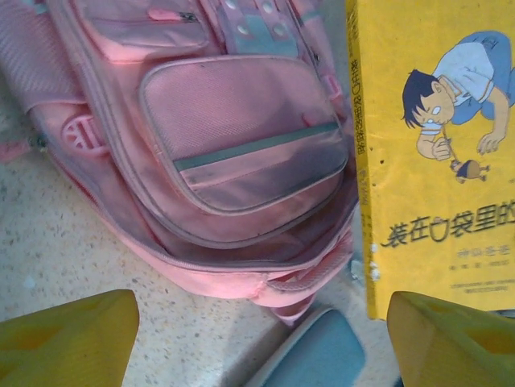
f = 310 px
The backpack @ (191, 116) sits 20.6 cm from the gripper's fingertips.
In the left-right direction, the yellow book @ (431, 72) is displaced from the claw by 10.7 cm right.
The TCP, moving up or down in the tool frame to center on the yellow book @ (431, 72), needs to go 5.1 cm up.
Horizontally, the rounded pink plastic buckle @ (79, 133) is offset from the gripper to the left.
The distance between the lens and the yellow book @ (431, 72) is 19.7 cm.
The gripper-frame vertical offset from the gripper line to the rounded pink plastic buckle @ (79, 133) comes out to 0.4 cm up.
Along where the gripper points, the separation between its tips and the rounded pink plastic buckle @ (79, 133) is 16.6 cm.
